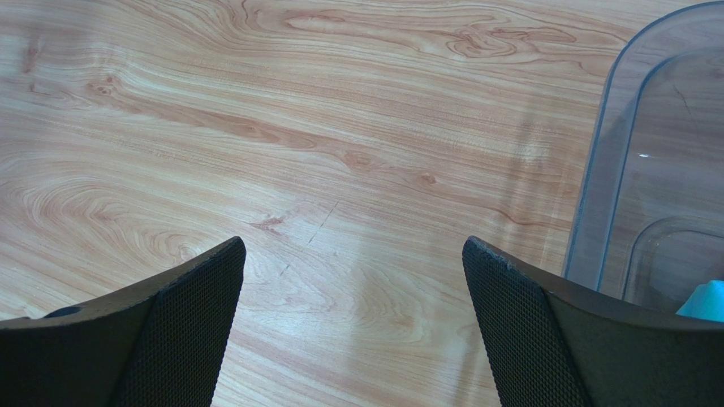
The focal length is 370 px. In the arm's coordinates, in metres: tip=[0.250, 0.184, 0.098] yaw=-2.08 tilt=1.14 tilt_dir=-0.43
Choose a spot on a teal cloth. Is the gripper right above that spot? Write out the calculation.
Teal cloth: pixel (702, 307)
Spot straight below the gripper: (382, 262)
Gap right in the picture ≈ 0.145 m
Gap up in the picture ≈ -0.027 m
Picture right, in the arm's axes = (cos(yaw), sin(yaw)) = (cos(-2.08), sin(-2.08)) = (-0.487, -0.873)
Picture up, in the arm's axes = (-sin(yaw), cos(yaw)) = (0.873, -0.487)
Move = gap right × picture right + gap up × picture up = 0.145 × (-0.487, -0.873) + (-0.027) × (0.873, -0.487) = (-0.094, -0.113) m
Goal = tip + move = (0.250, 0.184) + (-0.094, -0.113) = (0.156, 0.071) m
Length of the move = √((-0.094)² + (-0.113)²) = 0.147 m
Lined up (within 0.02 m)? 0.147 ≥ 0.02, so no
